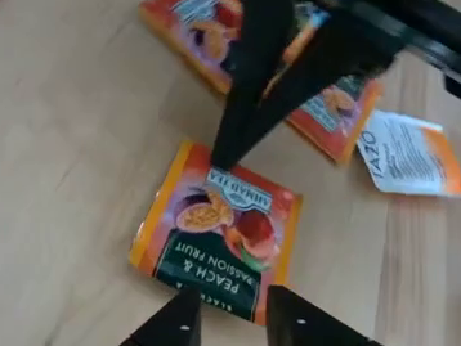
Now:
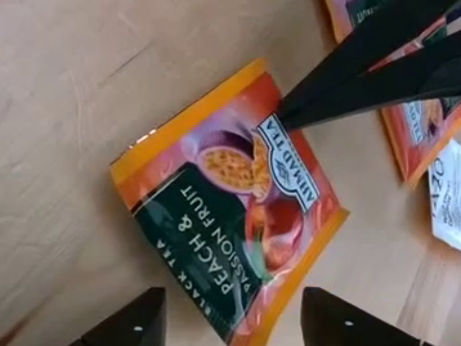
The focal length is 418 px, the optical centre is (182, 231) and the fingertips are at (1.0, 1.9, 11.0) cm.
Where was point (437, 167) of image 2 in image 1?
[366, 139]
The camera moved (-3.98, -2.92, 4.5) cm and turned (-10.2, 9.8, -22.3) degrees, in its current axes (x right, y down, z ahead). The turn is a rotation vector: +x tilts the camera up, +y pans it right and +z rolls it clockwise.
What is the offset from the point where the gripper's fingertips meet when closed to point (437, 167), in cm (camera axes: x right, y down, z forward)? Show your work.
Same point in image 1: (366, 139)
Lens distortion: small
Corrected for the turn = (366, 139) rotated by (10.2, -9.8, 22.3) degrees = (327, 131)
Shift in x = 327 - 437 = -110 px
Pixels from centre = 327 - 182 = 145 px
Depth = (focal length · move right - pixels from centre · move ahead) / shift = (418 · (-3.98) - 145 · 4.5) / (-110) = (-1663.64 - 652.5) / (-110) = -2316.14 / (-110) = 21.1 cm
Right of the camera = (x - centre x) · depth / focal length = (437 - 182) · 21.1 / 418 = 12.9 cm
Down from the camera = (y - centre y) · depth / focal length = (167 - 231) · 21.1 / 418 = -3.2 cm
Offset = (right, down, depth) - fingertips = (12.9, -3.2, 21.1) - (1.0, 1.9, 11.0) = (11.9, -5.1, 10.1) cm
Is that point where the fingertips would close? no
